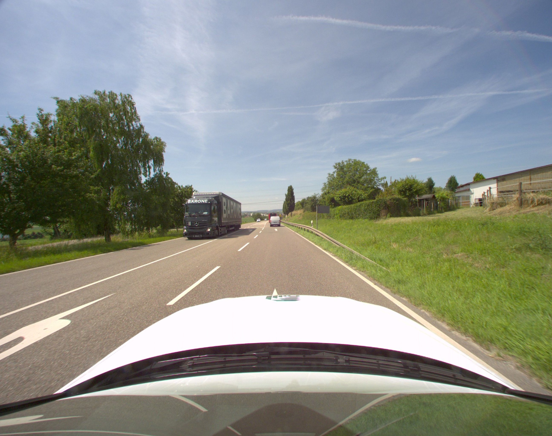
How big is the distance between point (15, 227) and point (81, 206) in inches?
111

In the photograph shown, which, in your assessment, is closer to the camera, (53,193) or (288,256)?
(288,256)

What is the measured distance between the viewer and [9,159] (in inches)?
388

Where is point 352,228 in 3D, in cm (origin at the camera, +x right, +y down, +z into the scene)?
(518, 81, 1475)

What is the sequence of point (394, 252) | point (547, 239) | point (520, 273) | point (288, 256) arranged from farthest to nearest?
point (288, 256) → point (394, 252) → point (547, 239) → point (520, 273)

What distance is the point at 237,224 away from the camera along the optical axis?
28.4 meters

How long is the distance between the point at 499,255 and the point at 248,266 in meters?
6.25

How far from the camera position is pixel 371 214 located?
16.2 m

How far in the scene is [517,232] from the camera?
5121mm

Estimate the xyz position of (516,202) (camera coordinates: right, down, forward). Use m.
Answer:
(12.57, -0.76, 10.95)

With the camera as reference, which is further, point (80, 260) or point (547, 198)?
point (547, 198)

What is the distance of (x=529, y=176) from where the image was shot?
38325 mm

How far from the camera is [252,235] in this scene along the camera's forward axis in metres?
18.4

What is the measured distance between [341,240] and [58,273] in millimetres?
11494

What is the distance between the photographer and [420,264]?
219 inches

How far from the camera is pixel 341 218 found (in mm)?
22601

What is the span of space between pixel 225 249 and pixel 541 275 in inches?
388

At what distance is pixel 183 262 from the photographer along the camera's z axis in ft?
24.2

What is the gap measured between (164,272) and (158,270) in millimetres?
474

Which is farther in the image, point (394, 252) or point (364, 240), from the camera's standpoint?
point (364, 240)

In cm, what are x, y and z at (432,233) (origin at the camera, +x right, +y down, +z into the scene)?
(538, 60, 729)

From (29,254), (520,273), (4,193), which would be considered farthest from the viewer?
(4,193)

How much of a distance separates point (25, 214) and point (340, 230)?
18054 mm
